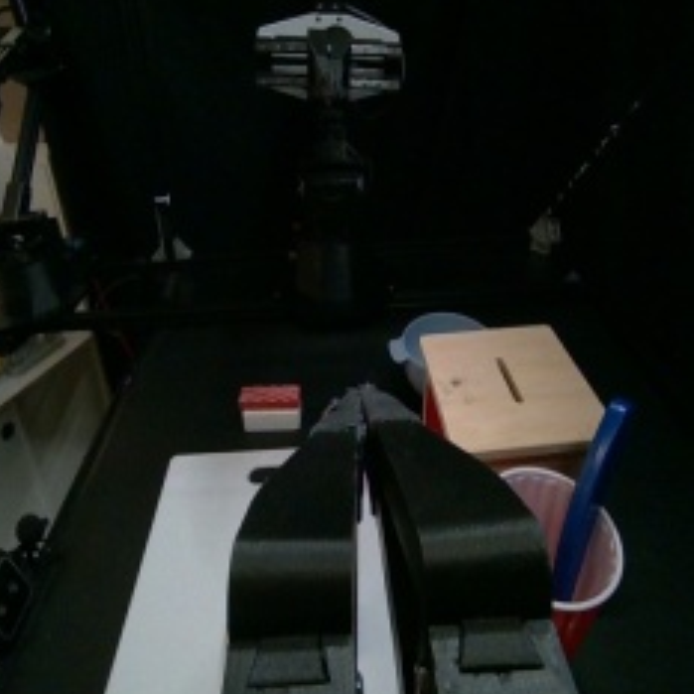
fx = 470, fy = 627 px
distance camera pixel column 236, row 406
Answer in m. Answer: 0.593 m.
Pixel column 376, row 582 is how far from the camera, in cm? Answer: 42.8 cm.
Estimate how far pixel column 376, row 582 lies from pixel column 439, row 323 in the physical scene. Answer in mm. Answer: 292 mm.
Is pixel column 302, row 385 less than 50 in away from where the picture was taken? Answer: Yep.
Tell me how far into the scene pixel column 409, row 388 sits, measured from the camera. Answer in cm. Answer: 62.1 cm.
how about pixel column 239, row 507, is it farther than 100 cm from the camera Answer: Nope.
